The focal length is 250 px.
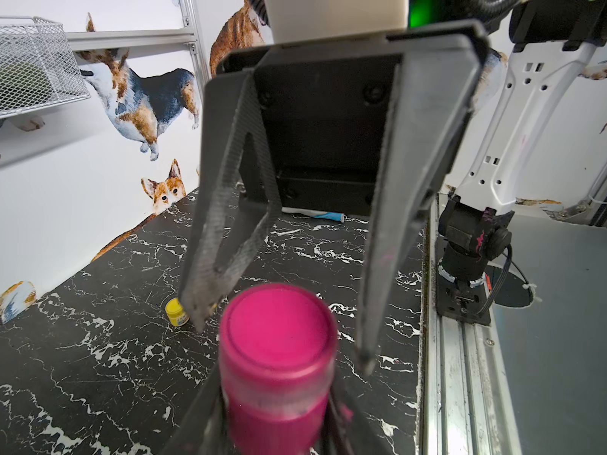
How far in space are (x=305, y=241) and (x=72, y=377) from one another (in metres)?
0.47

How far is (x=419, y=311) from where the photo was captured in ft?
1.50

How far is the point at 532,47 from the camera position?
0.32m

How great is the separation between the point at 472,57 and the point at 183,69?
0.91 metres

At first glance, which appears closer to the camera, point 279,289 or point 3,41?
point 279,289

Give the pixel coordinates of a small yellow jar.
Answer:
(176, 311)

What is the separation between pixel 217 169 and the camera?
81mm

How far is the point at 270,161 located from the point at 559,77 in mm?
378

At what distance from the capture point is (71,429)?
30.5 cm

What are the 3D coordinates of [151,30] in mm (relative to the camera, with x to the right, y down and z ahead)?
(-401, -484, 617)

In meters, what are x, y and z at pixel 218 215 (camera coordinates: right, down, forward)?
(-0.029, -0.004, 0.082)

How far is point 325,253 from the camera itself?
56.7 centimetres

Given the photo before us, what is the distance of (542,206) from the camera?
706 millimetres

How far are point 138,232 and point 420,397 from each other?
27.25 inches

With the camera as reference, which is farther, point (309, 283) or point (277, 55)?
point (309, 283)

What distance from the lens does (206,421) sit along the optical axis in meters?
0.06

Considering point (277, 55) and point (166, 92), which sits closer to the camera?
point (277, 55)

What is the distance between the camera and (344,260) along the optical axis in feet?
1.81
